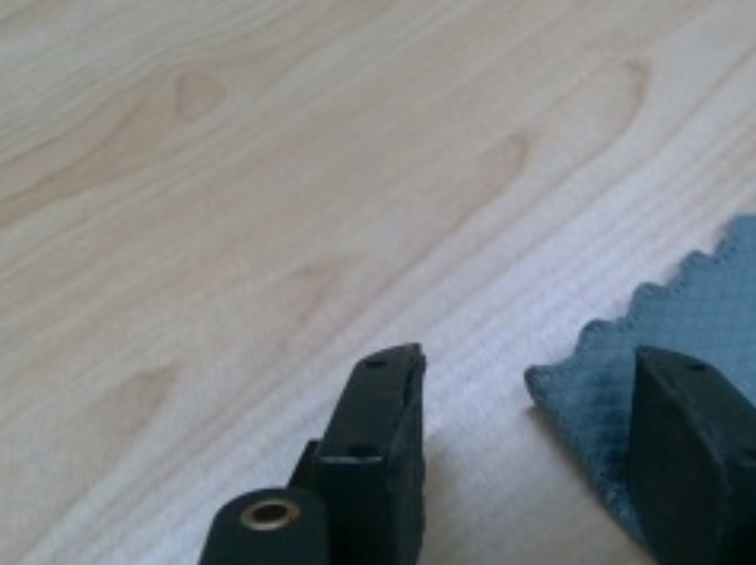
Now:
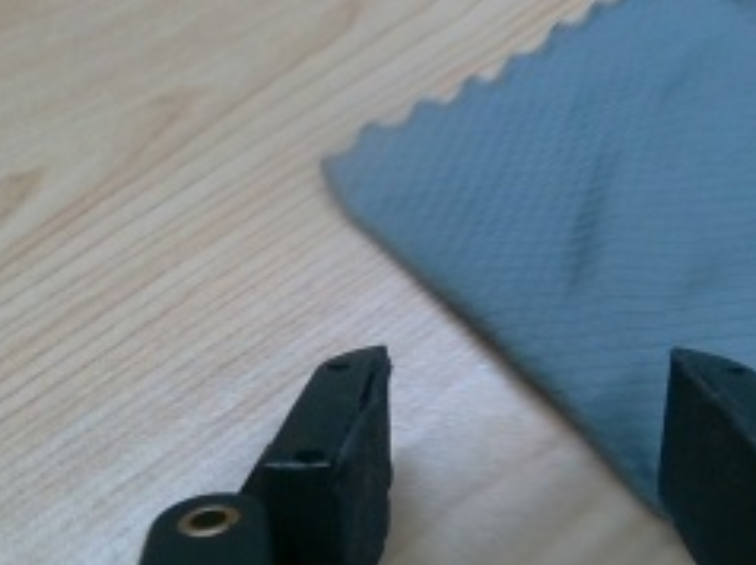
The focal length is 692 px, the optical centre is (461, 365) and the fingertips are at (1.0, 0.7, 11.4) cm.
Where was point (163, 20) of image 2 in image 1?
[303, 160]
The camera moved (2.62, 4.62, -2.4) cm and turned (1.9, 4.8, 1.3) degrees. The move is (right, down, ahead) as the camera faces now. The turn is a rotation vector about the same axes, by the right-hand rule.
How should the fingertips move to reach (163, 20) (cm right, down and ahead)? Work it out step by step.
In image 1: (303, 160)
Lens distortion: small
Without the rotation = (303, 160) rotated by (-1.9, -4.8, -1.3) degrees = (238, 185)
Parallax in y = 185 − 20 = 165 px
Pixels from centre = 185 − 365 = -180 px
Depth = (focal length × move down − pixels from centre × move ahead) ÷ parallax = (692 × 4.62 − (-180) × (-2.4)) ÷ 165 = (3197.04 − 432) ÷ 165 = 2765.04 ÷ 165 = 16.8 cm
Right of the camera = (x − centre x) × depth ÷ focal length = (163 − 461) × 16.8 ÷ 692 = -7.2 cm
Down from the camera = (y − centre y) × depth ÷ focal length = (20 − 365) × 16.8 ÷ 692 = -8.4 cm
From the fingertips = (right, down, depth) − fingertips = (-7.2, -8.4, 16.8) − (1.0, 0.7, 11.4) = (-8.2, -9.1, 5.4) cm
Between the fingers? no
